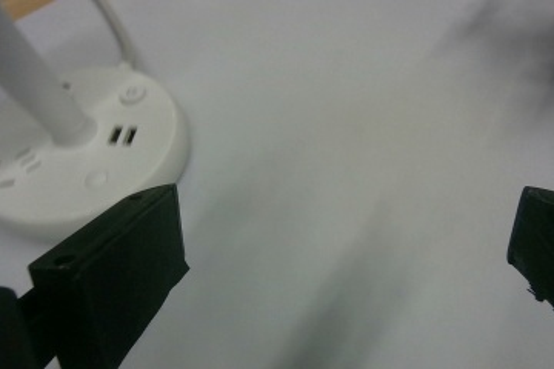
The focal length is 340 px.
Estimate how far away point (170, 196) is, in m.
0.082
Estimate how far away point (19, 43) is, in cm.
14.4
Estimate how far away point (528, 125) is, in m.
0.254
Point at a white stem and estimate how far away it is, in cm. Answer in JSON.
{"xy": [30, 76], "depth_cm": 15.2}
